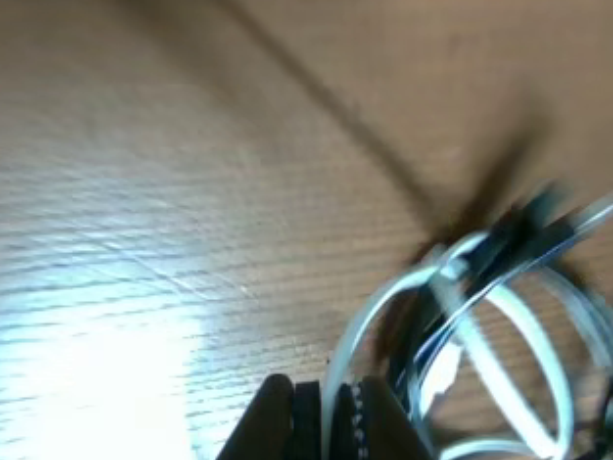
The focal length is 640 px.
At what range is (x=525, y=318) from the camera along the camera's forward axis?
0.773 ft

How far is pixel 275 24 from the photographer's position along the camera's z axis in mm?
174

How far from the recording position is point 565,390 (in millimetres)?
254

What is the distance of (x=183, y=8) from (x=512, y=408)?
186 millimetres

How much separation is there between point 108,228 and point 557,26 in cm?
15.7

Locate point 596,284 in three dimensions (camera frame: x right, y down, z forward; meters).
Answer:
(0.113, 0.021, 0.246)

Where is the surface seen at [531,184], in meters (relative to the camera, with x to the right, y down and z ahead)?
(0.080, -0.016, 0.221)

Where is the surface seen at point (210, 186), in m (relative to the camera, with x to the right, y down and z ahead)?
(-0.027, -0.012, 0.180)

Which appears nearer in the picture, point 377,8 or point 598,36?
point 377,8

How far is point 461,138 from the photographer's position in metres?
0.206

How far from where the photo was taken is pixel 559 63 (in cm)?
21.2

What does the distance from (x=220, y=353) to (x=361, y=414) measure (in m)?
0.121

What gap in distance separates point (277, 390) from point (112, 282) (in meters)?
0.103

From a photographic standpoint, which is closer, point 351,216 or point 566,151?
point 351,216

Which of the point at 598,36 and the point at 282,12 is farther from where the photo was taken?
the point at 598,36

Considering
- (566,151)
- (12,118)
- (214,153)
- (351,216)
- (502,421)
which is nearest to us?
(12,118)

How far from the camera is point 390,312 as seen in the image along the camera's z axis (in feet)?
0.702

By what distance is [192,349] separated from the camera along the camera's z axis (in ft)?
0.629

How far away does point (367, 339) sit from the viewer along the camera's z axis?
214 millimetres

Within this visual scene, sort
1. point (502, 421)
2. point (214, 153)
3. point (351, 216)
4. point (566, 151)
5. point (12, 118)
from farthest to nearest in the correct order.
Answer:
point (502, 421) → point (566, 151) → point (351, 216) → point (214, 153) → point (12, 118)

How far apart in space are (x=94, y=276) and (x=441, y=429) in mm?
136

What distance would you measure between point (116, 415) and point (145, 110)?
0.089 metres

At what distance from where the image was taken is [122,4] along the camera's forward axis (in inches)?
6.25
